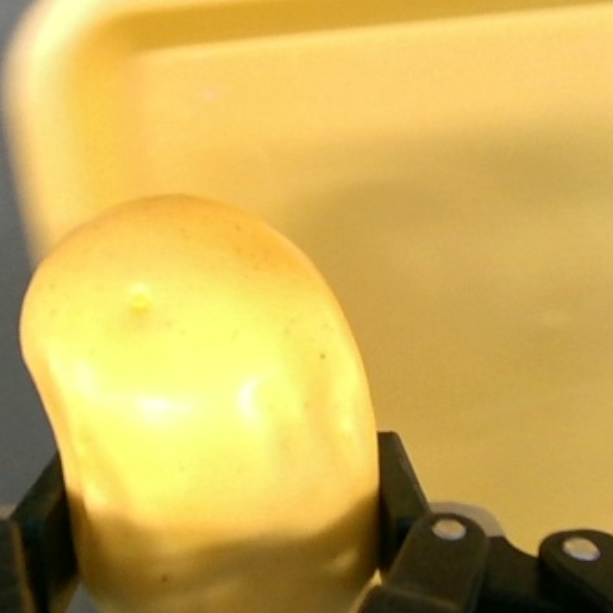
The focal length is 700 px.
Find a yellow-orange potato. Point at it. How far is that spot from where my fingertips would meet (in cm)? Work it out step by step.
Where the fingertips would meet: pixel (236, 495), depth: about 16.4 cm
Yellow-orange potato: pixel (194, 424), depth: about 11.4 cm
Ahead = object depth - fingertip depth = 11.4 - 16.4 = -5.0 cm
Right of the fingertips: about -0.4 cm
Down from the fingertips: about -3.1 cm
Straight-line distance = sqrt(ahead^2 + right^2 + down^2) = sqrt((-5.0)^2 + (-0.4)^2 + (-3.1)^2) = 5.9 cm
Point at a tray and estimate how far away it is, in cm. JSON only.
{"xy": [76, 62], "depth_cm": 19.7}
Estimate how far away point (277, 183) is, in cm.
23.1
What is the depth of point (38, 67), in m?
0.19
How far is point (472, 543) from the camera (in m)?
0.11
